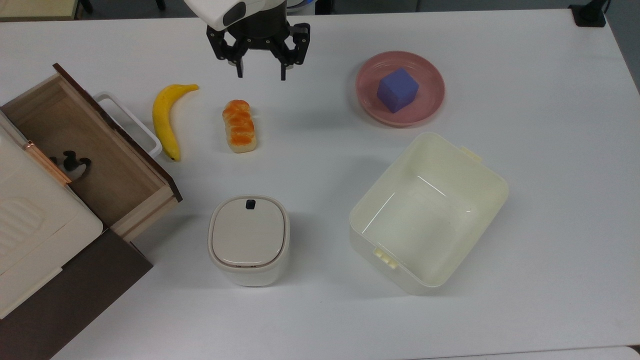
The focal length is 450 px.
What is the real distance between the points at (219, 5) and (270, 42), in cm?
12.9
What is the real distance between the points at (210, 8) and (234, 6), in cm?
2.7
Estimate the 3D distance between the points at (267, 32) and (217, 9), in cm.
9.4
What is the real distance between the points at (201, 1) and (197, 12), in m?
0.015
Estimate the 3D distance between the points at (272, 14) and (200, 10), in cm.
9.3
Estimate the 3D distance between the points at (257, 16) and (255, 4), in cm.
3.3
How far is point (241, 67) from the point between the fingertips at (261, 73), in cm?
3.2
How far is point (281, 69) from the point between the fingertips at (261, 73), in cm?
4.4
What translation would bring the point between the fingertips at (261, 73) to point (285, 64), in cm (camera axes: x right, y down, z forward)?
4.1, -0.4, -4.1
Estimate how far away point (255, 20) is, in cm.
54.3
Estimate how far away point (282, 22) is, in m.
0.572
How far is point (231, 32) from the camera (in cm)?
59.9
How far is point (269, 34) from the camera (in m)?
0.570
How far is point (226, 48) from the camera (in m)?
0.648
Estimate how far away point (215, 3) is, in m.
0.482
